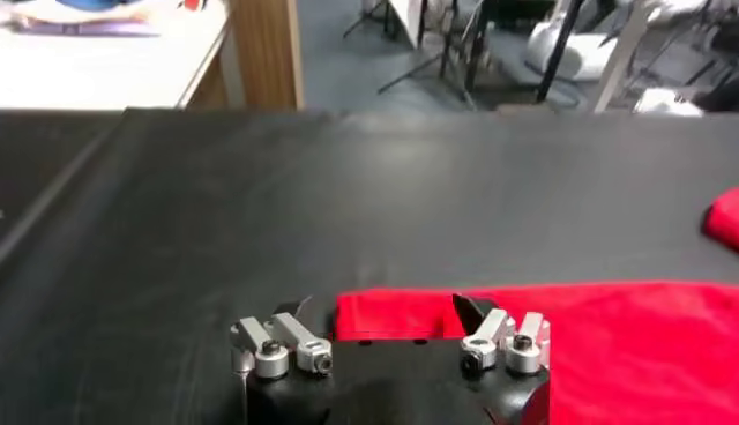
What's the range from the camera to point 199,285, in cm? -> ~24.1 centimetres
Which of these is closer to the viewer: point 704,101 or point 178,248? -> point 178,248
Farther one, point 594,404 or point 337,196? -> point 337,196
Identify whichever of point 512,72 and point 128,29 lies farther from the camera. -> point 512,72
